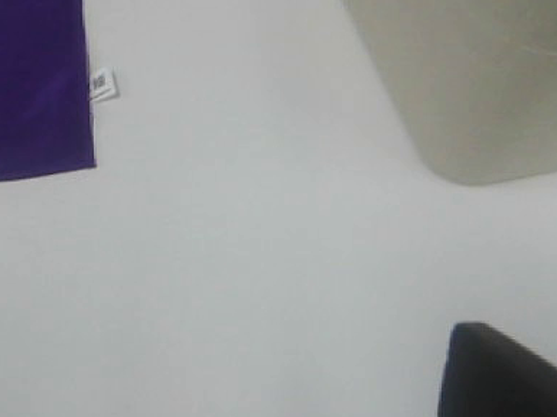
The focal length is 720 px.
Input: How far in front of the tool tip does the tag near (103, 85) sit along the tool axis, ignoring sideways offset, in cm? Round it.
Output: 37
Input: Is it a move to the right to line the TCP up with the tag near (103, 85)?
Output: no
